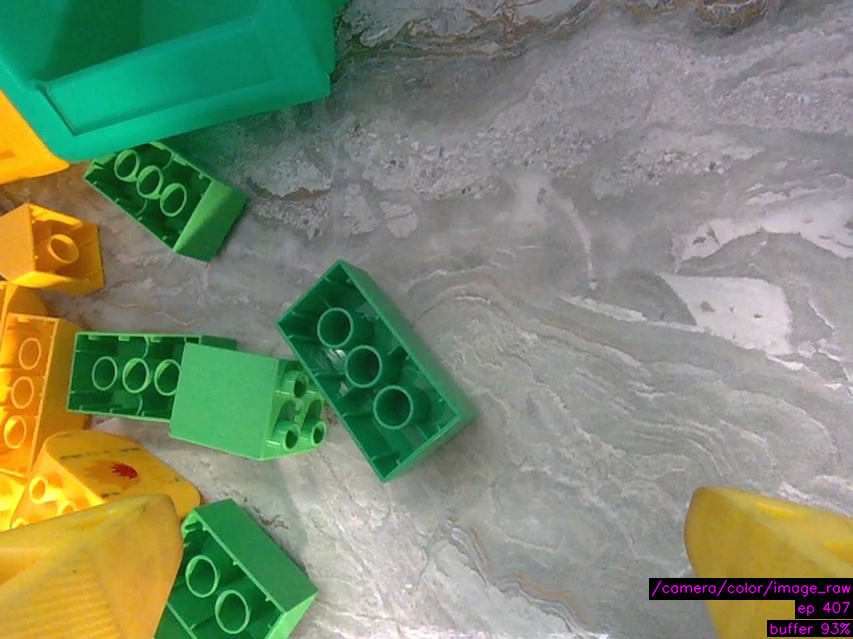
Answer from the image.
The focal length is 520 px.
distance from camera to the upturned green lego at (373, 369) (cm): 17.0
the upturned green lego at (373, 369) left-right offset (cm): 1.8 to the left
